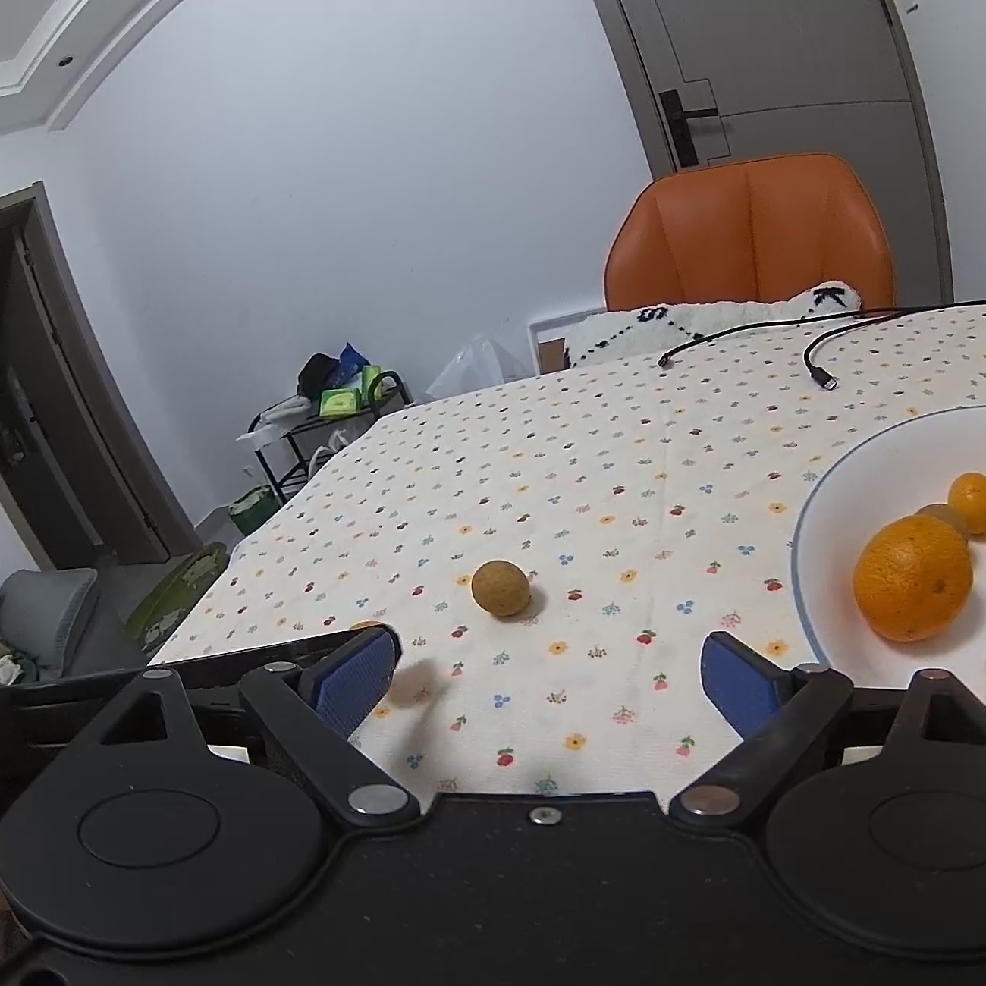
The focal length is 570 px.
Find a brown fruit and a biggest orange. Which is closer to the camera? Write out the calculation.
Brown fruit: pixel (501, 586), depth ≈ 24.8 cm
Biggest orange: pixel (913, 577), depth ≈ 14.8 cm
Compare the depths: 14.8 < 24.8
Closer: biggest orange
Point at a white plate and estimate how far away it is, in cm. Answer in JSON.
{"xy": [871, 456], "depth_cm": 21.1}
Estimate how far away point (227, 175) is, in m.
1.614
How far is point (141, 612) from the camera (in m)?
2.094
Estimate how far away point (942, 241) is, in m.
1.274
